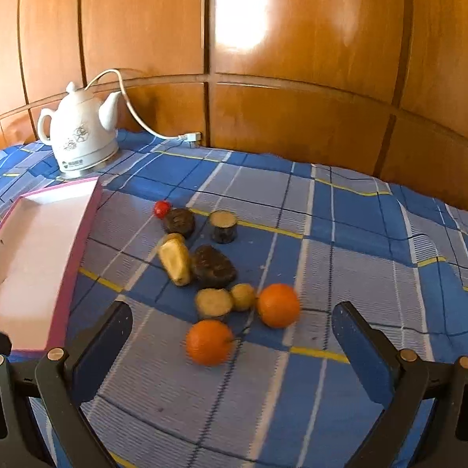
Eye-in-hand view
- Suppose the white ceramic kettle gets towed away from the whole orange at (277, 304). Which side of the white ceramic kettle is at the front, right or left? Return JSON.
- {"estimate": "left"}
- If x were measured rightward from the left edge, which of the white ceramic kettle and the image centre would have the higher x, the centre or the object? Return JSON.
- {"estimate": "the centre"}
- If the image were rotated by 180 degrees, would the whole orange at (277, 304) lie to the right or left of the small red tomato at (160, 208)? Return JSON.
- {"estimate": "left"}
